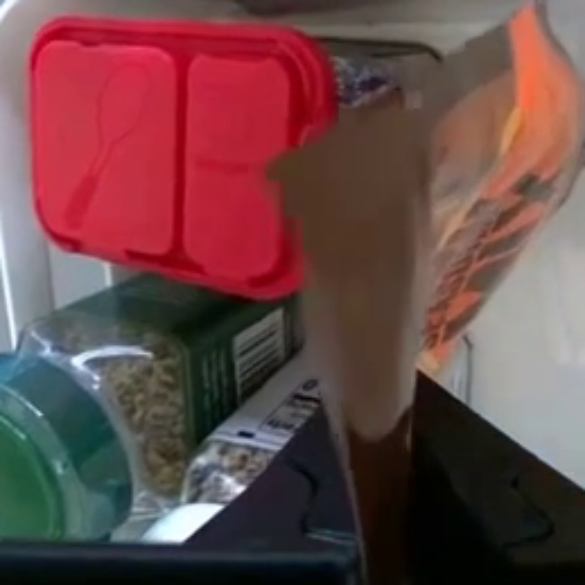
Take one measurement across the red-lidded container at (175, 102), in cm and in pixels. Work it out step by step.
Actual size ≈ 4.6 cm
Edge pixels: (173, 276), (187, 22)
Size in the image = √((187 - 173)² + (276 - 22)²) = 254 px
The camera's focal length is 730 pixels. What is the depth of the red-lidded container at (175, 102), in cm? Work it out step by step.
Distance = focal length · actual size / size in the image = 730 · 4.6 / 254 = 13.2 cm
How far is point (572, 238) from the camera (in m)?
0.187
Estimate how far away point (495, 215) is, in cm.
10.7
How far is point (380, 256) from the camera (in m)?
0.073
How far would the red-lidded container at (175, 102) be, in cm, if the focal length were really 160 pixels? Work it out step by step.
Distance = focal length · actual size / size in the image = 160 · 4.6 / 254 = 2.9 cm
